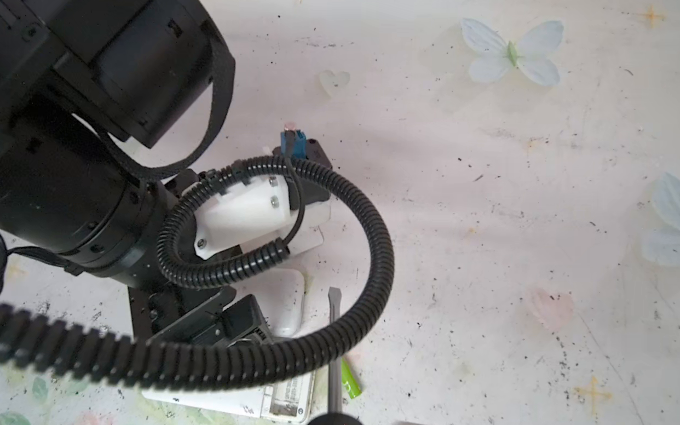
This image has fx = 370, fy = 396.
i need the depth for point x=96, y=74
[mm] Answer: 157 mm
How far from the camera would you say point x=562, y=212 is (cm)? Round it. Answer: 33 cm
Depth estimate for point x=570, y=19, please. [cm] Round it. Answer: 42 cm
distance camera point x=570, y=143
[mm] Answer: 361 mm
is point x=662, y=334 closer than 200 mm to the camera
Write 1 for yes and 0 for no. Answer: 0
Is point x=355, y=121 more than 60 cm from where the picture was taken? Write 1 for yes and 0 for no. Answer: 0
